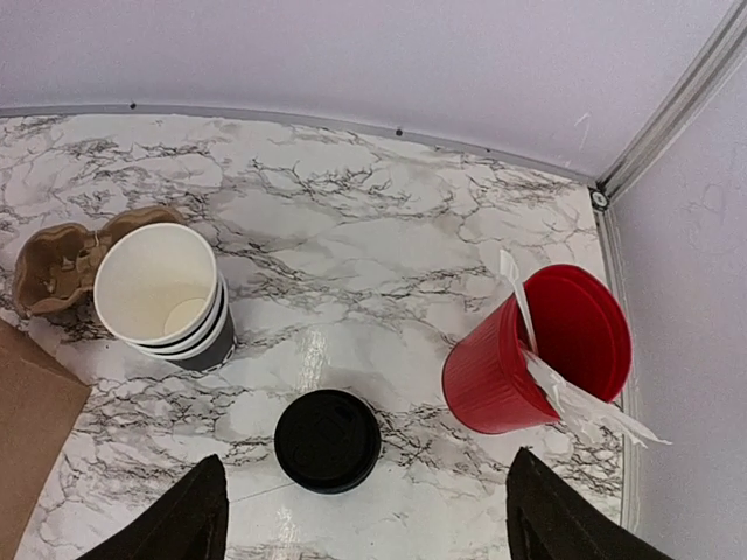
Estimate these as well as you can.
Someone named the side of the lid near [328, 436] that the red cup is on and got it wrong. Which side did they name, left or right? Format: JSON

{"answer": "left"}

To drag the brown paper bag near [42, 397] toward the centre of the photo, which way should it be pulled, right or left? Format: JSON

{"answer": "right"}

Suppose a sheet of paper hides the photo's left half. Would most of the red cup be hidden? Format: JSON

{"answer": "no"}

